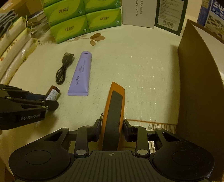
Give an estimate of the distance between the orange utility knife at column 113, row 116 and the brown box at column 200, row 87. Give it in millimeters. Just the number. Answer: 133
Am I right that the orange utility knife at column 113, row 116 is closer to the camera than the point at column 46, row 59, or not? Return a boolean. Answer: True
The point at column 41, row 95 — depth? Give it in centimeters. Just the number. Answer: 17.8
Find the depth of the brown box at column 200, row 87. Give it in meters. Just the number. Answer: 0.109
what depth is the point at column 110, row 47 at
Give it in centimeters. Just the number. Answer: 27.4
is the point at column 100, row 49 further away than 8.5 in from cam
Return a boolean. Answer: True
